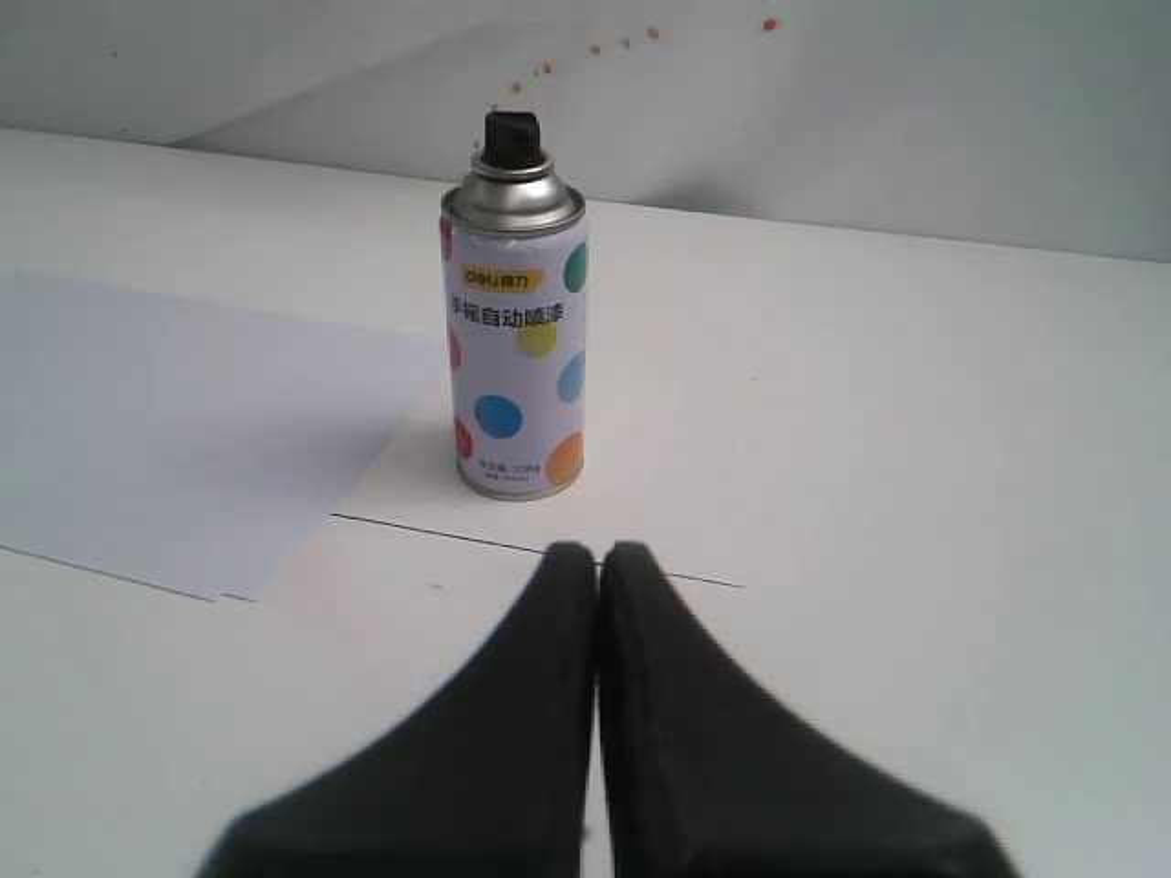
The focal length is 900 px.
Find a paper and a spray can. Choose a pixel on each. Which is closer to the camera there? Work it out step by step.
Paper: pixel (180, 434), depth ≈ 44.6 cm
Spray can: pixel (515, 233), depth ≈ 34.1 cm
Depths: 34.1 < 44.6
Closer to the camera: spray can
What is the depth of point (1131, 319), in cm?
56.7
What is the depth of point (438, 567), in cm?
37.4
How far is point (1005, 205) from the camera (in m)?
0.640
